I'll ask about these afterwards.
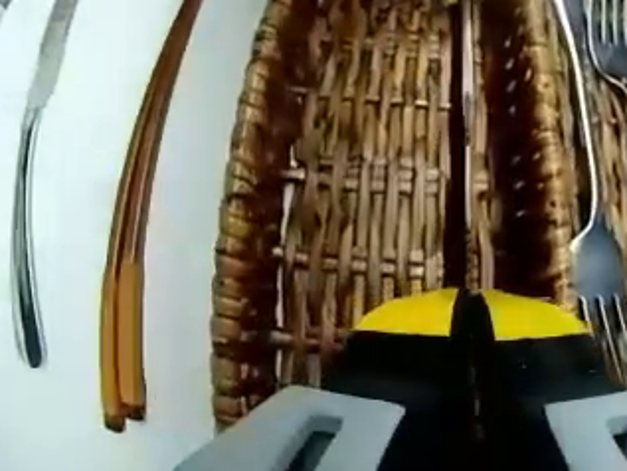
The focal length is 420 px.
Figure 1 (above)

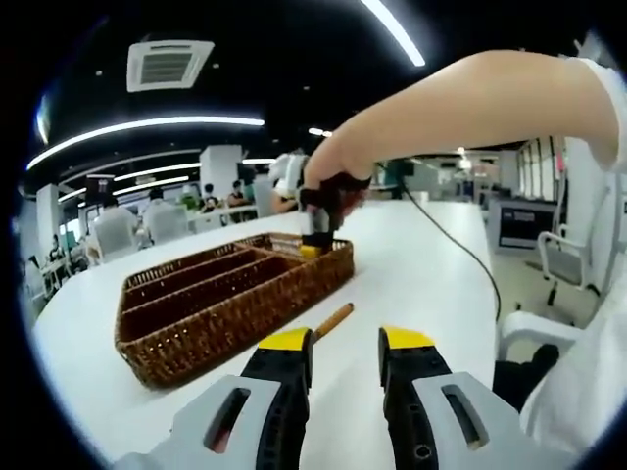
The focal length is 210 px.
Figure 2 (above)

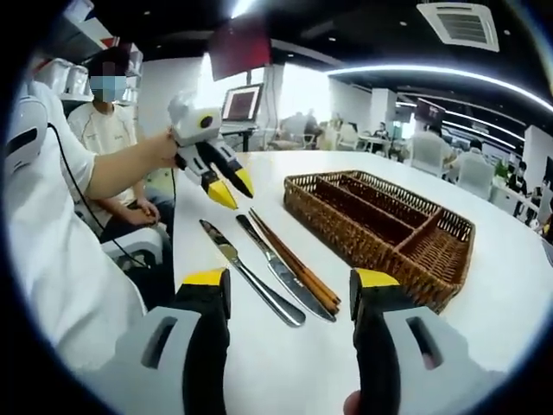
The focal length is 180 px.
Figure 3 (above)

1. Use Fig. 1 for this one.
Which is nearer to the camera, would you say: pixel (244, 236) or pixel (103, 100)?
pixel (244, 236)
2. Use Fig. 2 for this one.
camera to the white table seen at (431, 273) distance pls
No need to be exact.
12 in
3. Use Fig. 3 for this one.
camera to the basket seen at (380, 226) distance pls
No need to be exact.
11 in
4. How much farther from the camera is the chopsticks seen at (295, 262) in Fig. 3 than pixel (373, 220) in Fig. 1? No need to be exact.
3 in
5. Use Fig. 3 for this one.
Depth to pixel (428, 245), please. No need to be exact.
10 in
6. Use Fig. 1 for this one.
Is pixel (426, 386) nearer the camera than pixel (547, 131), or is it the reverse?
pixel (426, 386)
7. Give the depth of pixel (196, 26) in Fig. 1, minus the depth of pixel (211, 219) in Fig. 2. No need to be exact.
-80 in
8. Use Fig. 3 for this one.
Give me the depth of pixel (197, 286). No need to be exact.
3 in
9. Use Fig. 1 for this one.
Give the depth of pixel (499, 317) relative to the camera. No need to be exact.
4 in
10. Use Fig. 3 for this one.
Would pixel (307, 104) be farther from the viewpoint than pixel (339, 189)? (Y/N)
Y
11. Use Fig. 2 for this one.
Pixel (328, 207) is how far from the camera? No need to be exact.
12 in
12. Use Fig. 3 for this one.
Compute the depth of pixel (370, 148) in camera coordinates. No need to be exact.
147 in
